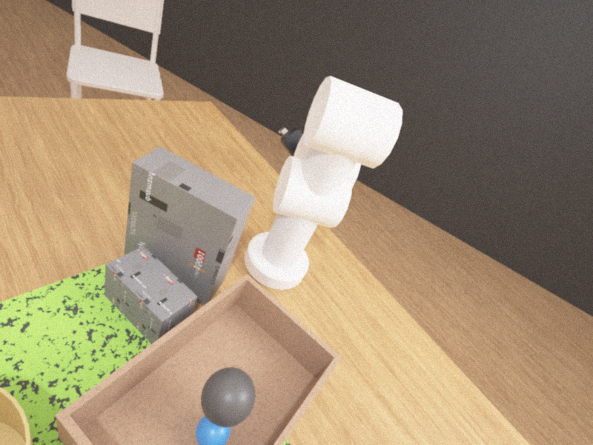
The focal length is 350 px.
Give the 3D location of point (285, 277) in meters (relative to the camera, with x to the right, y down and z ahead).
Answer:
(-0.022, 0.105, 0.661)

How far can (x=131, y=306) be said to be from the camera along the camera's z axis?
50.1cm

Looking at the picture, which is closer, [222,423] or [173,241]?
[222,423]

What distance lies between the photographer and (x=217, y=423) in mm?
405

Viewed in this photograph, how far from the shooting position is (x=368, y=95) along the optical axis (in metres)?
0.468

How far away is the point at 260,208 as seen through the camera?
2.754 feet

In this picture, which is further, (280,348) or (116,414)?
(280,348)

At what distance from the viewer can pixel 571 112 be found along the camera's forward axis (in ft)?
7.139

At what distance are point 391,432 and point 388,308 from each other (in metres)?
0.252

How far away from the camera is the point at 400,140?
2.657 meters

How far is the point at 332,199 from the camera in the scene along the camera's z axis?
56.2cm

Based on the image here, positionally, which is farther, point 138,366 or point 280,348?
point 280,348

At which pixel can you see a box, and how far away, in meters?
(185,219), 0.495 meters

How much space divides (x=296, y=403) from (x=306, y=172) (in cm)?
35.3

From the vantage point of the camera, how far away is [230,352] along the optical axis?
1.796 ft

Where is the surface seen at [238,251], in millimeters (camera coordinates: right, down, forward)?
(-120, 59, 714)

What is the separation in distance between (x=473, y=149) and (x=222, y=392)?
259.4 cm

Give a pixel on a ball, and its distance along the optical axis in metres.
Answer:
(227, 397), 0.402 metres

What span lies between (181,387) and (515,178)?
8.840ft
